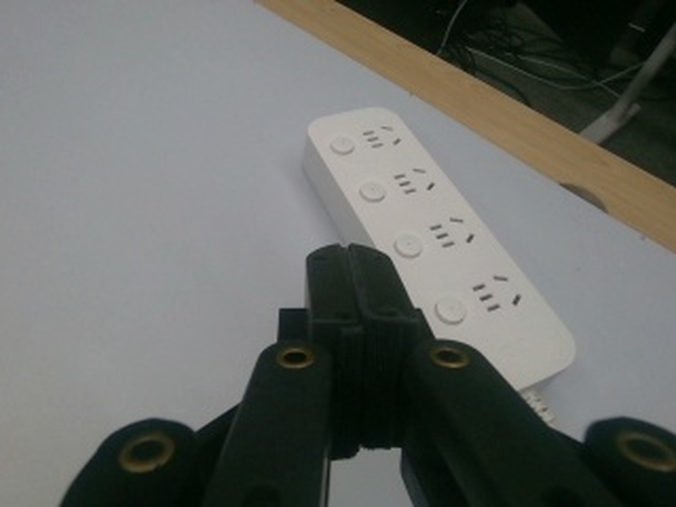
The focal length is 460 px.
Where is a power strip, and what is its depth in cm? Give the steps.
Pixel: (400, 210)
Endpoints: (323, 119), (535, 383)
Apparent size = sqrt((535 - 323)^2 + (383 - 119)^2) = 339 px
Real size ≈ 19.7 cm
Depth = focal length * real size / apparent size = 460 * 19.7 / 339 = 26.7 cm
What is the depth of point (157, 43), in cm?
40.6
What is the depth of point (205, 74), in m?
0.382
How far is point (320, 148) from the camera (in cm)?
28.7
